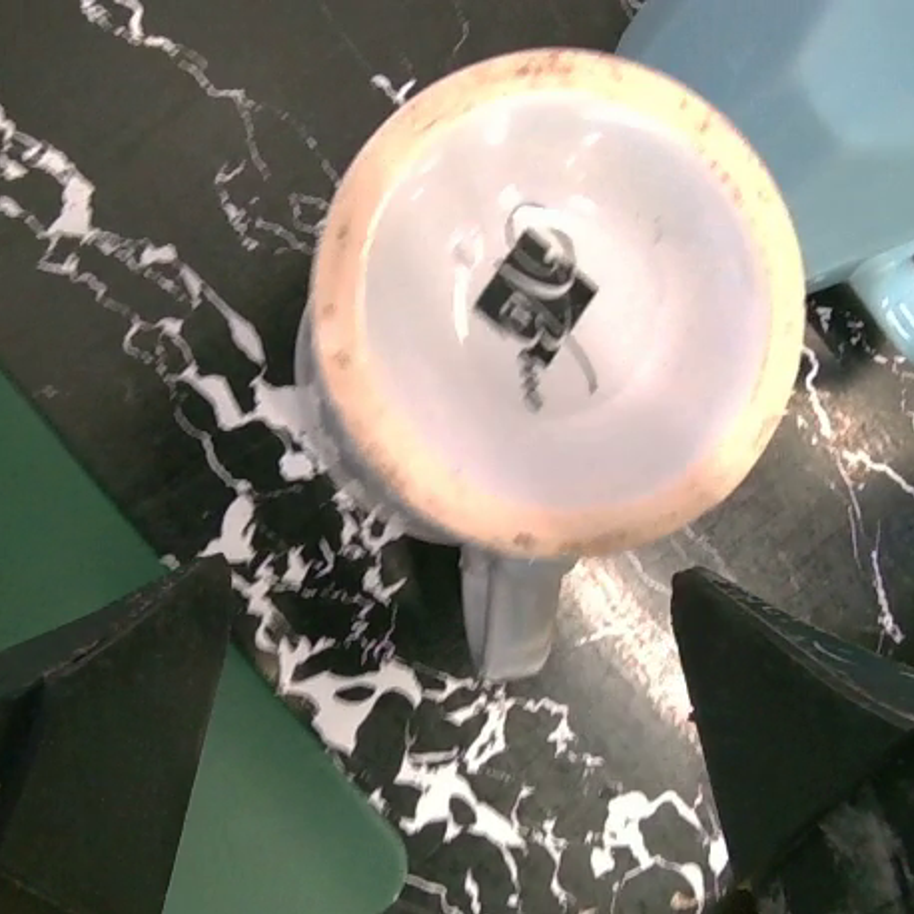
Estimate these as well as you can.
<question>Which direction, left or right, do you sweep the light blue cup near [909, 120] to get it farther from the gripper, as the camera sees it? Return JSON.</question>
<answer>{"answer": "right"}</answer>
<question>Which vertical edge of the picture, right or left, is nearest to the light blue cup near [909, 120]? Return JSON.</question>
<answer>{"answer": "right"}</answer>
